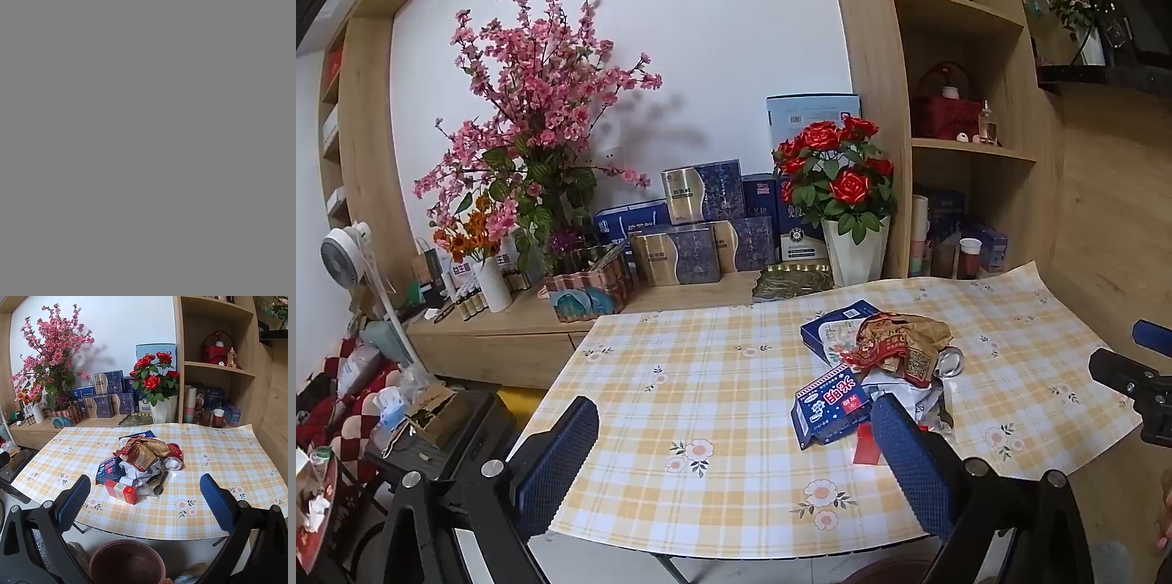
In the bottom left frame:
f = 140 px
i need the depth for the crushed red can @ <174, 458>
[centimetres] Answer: It's about 44.0 cm away.
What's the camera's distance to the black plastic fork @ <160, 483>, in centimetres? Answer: Its depth is about 42.0 cm.
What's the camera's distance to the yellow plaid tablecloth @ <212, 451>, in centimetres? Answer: Roughly 53.3 cm.
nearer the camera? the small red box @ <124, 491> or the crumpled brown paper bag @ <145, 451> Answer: The small red box sits closer.
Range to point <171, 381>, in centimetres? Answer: Around 64.1 cm.
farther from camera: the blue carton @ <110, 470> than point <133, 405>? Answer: no
